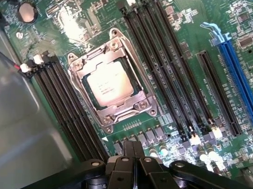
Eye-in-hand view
farther from camera (the spot at pixel [103, 188] vs the spot at pixel [16, 84]) = The spot at pixel [16, 84].
farther from camera (the cpu at [108, 82] vs the spot at pixel [108, 168]) = The cpu at [108, 82].
depth of the spot at pixel [54, 161] = 21 cm.
range to the spot at pixel [161, 77] = 19 cm.
